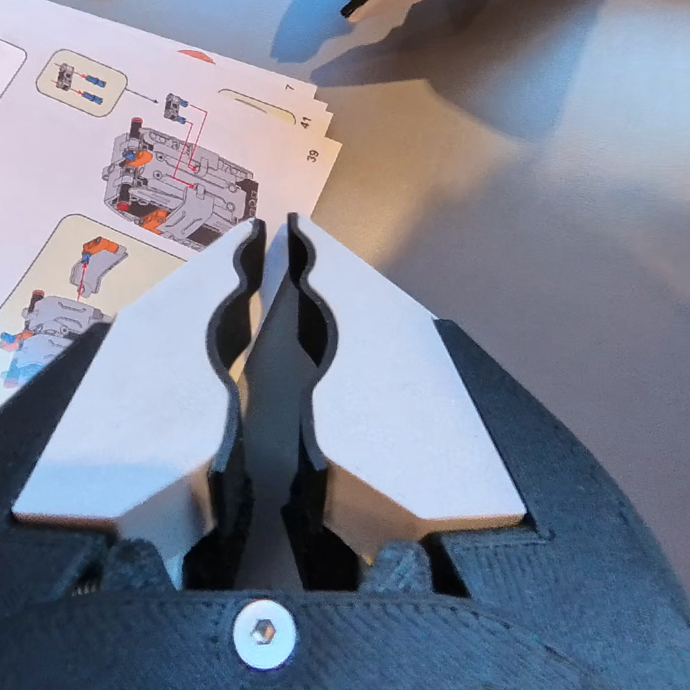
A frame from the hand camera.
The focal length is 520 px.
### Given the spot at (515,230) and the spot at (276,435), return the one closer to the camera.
The spot at (276,435)

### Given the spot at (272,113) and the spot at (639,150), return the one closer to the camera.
The spot at (272,113)

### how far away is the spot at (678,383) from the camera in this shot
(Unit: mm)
174 mm

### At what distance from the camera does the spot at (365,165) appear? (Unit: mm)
163 mm

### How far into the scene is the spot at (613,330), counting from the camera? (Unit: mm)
172 mm

